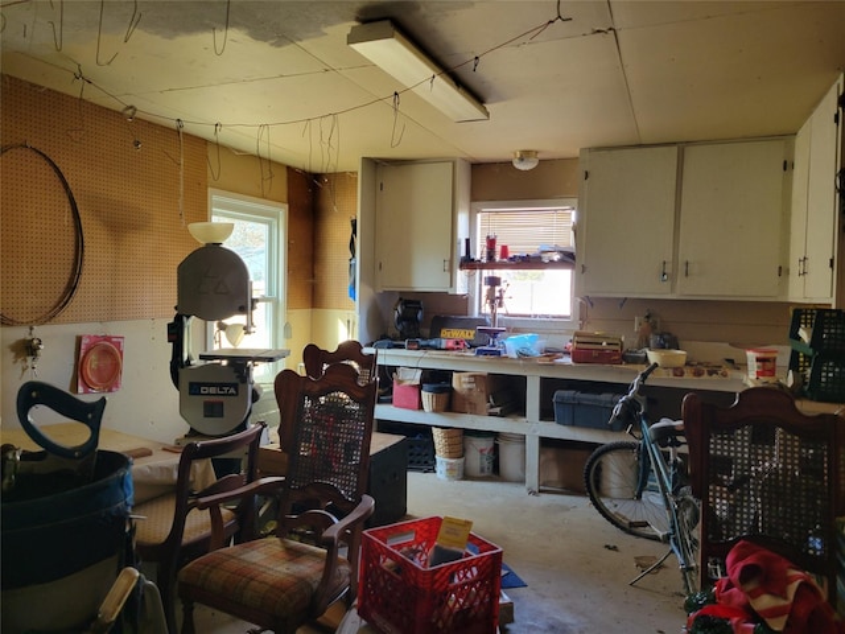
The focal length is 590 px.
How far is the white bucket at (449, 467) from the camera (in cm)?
413.3
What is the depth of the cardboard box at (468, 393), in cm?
409.8
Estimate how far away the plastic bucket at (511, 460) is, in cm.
413.3
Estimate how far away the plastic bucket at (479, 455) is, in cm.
419.5
